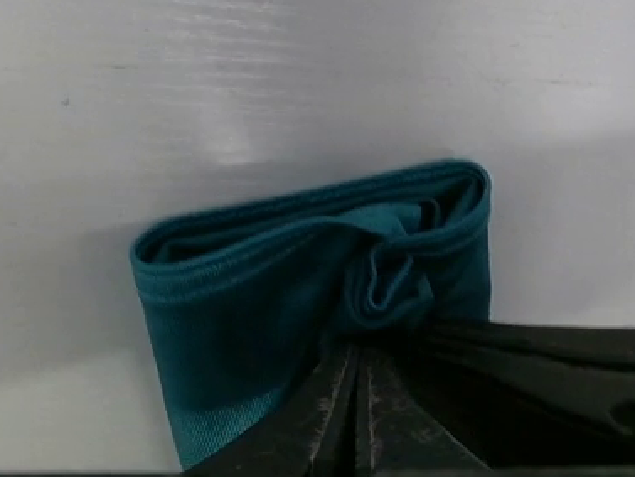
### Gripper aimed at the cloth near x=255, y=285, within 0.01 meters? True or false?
false

